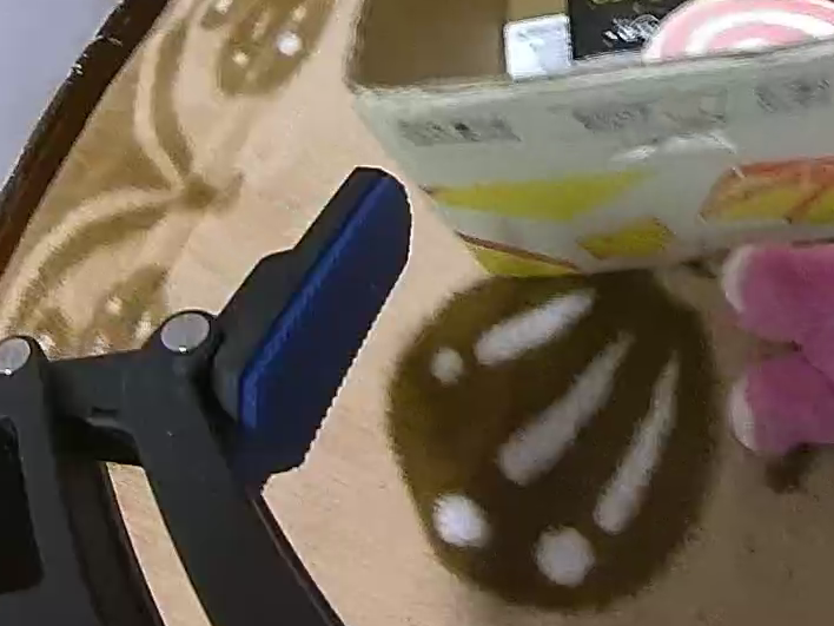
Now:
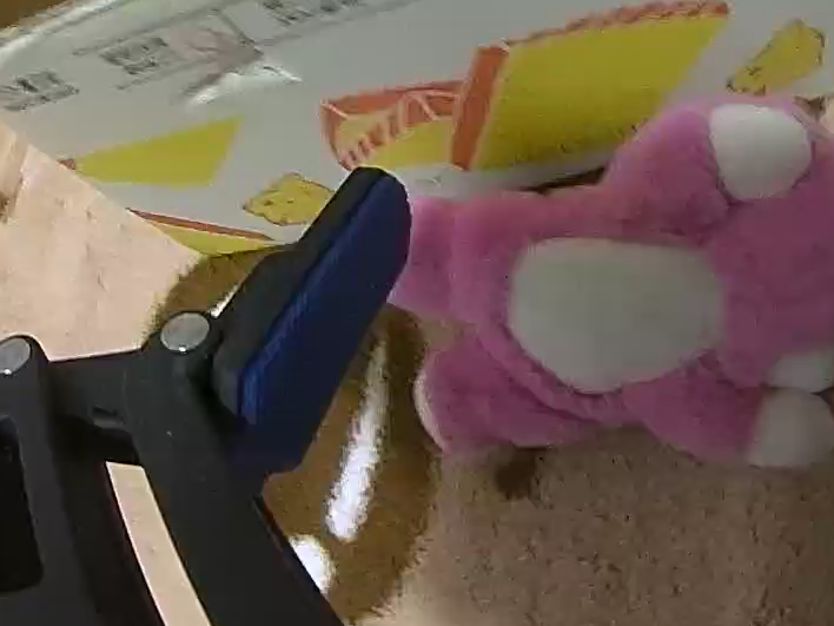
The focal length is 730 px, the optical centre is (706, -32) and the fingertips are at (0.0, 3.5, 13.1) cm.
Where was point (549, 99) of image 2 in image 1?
out of view
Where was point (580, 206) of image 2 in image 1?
out of view
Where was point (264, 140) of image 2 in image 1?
[657, 190]
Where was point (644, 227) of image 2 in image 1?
out of view
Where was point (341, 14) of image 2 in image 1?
[807, 105]
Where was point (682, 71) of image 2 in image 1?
out of view
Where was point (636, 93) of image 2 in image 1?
out of view
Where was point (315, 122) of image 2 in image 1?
[712, 179]
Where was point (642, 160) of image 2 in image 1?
out of view
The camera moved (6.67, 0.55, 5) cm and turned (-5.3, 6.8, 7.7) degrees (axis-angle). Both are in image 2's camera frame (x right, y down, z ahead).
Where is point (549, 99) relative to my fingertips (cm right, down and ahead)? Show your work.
Same point in image 1: out of view, so can't triangulate
Depth by eye ≈ 15.1 cm
Right of the camera = (x − centre x) × depth / focal length = (549 − 706) × 15.1 / 730 = -3.2 cm
Down from the camera = (y − centre y) × depth / focal length = (99 − (-32)) × 15.1 / 730 = 2.7 cm
Offset = (right, down, depth) − fingertips = (-3.2, 2.7, 15.1) − (0.0, 3.5, 13.1) = (-3.2, -0.8, 2.0) cm
Is that point where the fingertips would close? no
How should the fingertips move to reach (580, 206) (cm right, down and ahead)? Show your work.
Same point in image 1: out of view, so can't triangulate
Depth by eye ≈ 13.5 cm
Right of the camera ≈ -2.4 cm
Down from the camera ≈ 4.6 cm
Offset = (right, down, depth) − fingertips = (-2.4, 4.6, 13.5) − (0.0, 3.5, 13.1) = (-2.4, 1.1, 0.4) cm
Is that point where the fingertips would close? maybe
